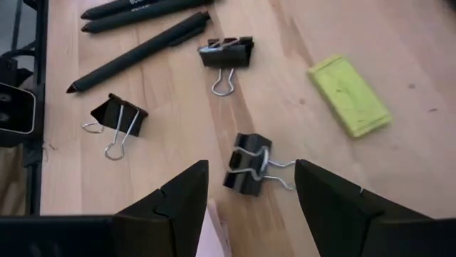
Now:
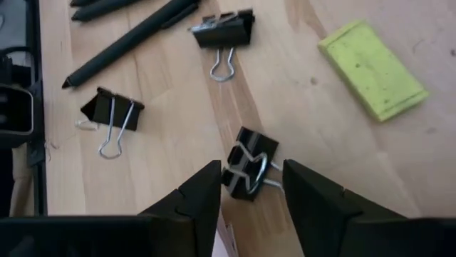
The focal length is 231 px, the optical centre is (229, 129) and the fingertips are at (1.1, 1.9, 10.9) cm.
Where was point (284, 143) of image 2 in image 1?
[276, 151]
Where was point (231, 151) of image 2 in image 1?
[231, 156]
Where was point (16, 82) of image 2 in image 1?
[19, 83]
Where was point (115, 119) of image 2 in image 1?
[122, 124]
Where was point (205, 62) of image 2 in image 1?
[208, 79]
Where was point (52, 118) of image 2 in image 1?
[52, 120]
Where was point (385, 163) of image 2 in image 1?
[359, 173]
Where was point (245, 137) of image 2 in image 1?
[243, 141]
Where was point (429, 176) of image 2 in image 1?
[394, 186]
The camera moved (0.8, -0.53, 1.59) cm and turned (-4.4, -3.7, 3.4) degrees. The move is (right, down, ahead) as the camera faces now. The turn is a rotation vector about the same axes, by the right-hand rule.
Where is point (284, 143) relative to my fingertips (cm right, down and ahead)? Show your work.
In image 1: (276, 151)
Lens distortion: small, but the point shifts too little to triangulate reliably
Estimated depth ≈ 11.5 cm
Right of the camera = (x - centre x) * depth / focal length = (284 - 229) * 11.5 / 231 = 2.7 cm
Down from the camera = (y - centre y) * depth / focal length = (143 - 129) * 11.5 / 231 = 0.7 cm
From the fingertips = (right, down, depth) - fingertips = (2.7, 0.7, 11.5) - (1.1, 1.9, 10.9) = (1.6, -1.2, 0.6) cm
Between the fingers? maybe
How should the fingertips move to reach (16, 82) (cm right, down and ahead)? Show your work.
In image 1: (19, 83)
Lens distortion: small
With the camera's turn undone = (19, 83) rotated by (4.4, 3.7, -3.4) degrees = (39, 79)
Shift in x = 39 - 16 = 23 px
Pixels from centre = 39 - 229 = -190 px
Depth = (focal length * move right - pixels from centre * move ahead) / shift = (231 * 0.8 - (-190) * 1.59) / 23 = (184.8 - (-302.1)) / 23 = 486.9 / 23 = 21.2 cm
Right of the camera ≈ -19.8 cm
Down from the camera ≈ -4.4 cm
From the fingertips = (right, down, depth) - fingertips = (-19.8, -4.4, 21.2) - (1.1, 1.9, 10.9) = (-20.9, -6.3, 10.3) cm
Between the fingers? no
